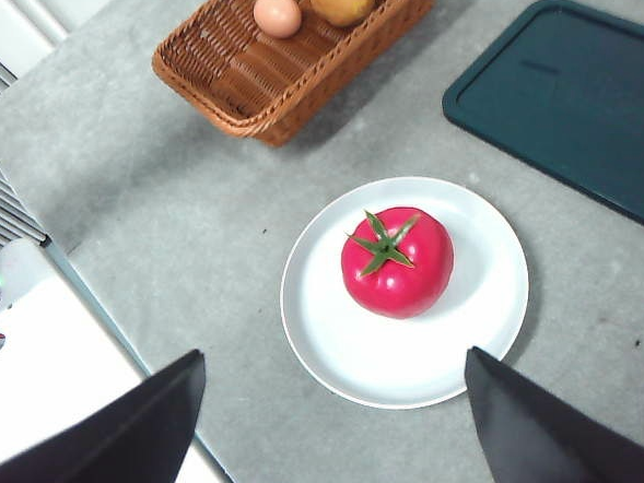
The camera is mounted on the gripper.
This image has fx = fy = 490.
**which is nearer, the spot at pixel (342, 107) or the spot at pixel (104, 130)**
spot at pixel (342, 107)

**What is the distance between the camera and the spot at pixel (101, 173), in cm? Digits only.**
56.2

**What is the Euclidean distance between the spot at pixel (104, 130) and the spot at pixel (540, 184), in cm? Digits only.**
48.6

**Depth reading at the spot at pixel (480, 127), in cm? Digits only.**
42.1

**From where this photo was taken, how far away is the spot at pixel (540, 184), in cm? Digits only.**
38.9

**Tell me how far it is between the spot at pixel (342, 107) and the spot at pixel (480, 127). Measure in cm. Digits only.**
14.0

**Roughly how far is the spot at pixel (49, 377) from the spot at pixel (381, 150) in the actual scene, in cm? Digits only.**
36.7

